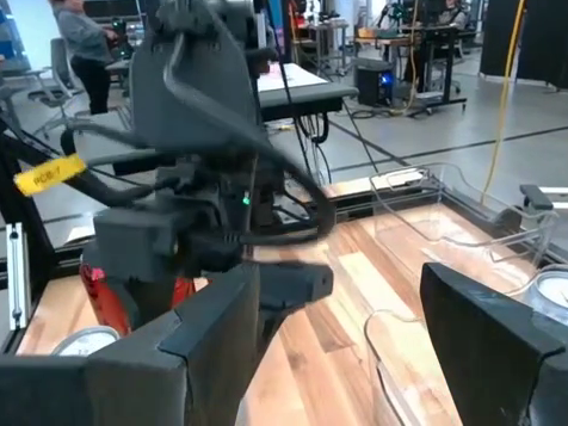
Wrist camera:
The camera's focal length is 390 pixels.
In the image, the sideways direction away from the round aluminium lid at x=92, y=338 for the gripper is right.
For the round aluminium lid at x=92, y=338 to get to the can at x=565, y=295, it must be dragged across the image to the right.
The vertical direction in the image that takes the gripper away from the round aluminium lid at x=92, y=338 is up.
